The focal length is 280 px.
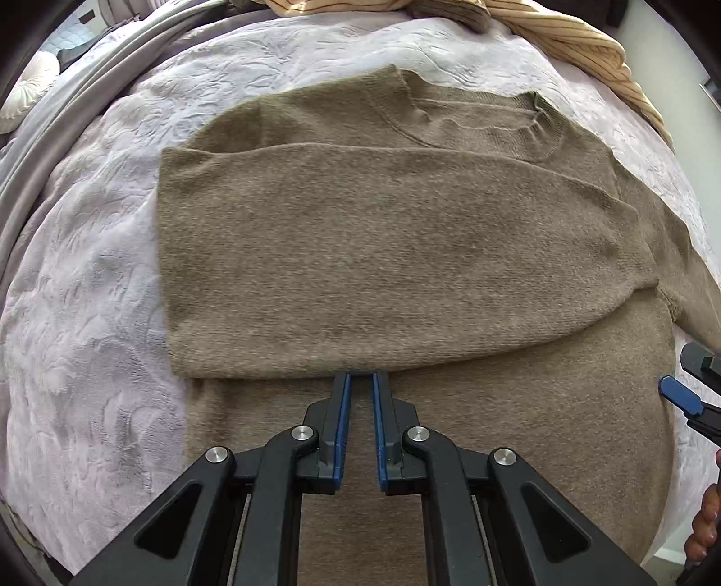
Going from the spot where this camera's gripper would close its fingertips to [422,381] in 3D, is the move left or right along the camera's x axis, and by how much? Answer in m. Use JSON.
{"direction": "right", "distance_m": 0.033}

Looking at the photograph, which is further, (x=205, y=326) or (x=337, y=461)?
(x=205, y=326)

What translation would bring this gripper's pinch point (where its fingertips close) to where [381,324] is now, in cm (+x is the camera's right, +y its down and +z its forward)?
(1.1, -2.5, 1.3)

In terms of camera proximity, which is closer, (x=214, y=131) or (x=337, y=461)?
(x=337, y=461)

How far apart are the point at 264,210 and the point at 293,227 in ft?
0.075

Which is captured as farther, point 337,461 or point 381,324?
point 381,324

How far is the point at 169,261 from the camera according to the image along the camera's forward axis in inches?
5.78

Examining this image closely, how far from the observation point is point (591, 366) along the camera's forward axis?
0.140 meters

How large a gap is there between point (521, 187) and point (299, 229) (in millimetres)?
156

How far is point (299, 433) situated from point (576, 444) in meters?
0.174

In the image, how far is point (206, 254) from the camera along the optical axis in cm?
14.9

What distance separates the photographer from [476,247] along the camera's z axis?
0.154 m

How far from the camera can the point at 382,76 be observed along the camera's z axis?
0.174 m

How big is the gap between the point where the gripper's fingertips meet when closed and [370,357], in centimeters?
1.3

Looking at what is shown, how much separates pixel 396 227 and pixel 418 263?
24 mm

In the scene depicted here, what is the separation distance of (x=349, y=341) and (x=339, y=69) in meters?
0.260

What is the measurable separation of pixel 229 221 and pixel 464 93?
0.251 metres

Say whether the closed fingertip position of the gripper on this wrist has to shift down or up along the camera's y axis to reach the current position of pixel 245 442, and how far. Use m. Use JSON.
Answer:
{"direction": "down", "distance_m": 0.042}

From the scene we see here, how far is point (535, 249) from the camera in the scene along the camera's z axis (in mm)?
155

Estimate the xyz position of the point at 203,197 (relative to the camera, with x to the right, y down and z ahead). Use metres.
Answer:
(-0.107, -0.074, 0.157)

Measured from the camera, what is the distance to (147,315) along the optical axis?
0.154m

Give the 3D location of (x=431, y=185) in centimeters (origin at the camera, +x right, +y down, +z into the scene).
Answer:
(4.4, -7.5, 16.0)

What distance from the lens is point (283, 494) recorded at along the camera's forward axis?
0.055 metres

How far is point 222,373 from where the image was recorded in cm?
13.6

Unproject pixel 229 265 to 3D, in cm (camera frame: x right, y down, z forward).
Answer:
(-7.8, -2.4, 15.0)
